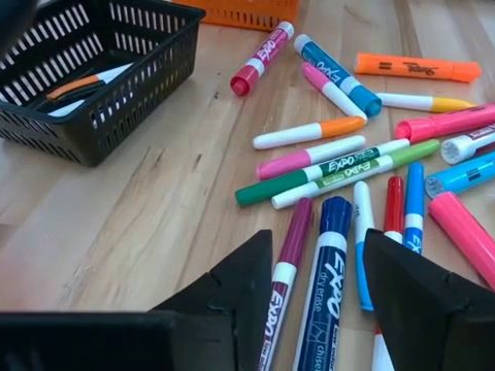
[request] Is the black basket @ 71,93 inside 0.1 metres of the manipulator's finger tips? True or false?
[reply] False.
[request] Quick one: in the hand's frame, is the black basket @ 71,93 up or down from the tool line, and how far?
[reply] 0.038 metres up.
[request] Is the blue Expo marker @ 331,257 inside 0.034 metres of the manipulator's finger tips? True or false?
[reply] False.
